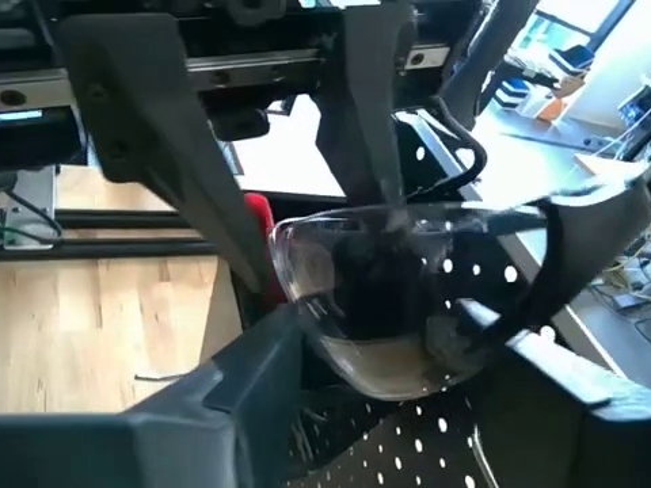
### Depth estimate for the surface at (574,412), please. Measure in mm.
About 59 millimetres.

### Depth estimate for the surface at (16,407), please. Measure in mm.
About 443 millimetres.

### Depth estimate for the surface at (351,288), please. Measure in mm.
About 101 millimetres.

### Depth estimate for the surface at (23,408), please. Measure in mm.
About 444 millimetres.

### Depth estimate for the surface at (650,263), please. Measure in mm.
About 2947 millimetres.

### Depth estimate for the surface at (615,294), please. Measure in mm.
About 2693 millimetres.

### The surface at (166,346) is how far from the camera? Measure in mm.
About 543 millimetres.

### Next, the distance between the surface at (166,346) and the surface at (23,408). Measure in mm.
About 150 millimetres.

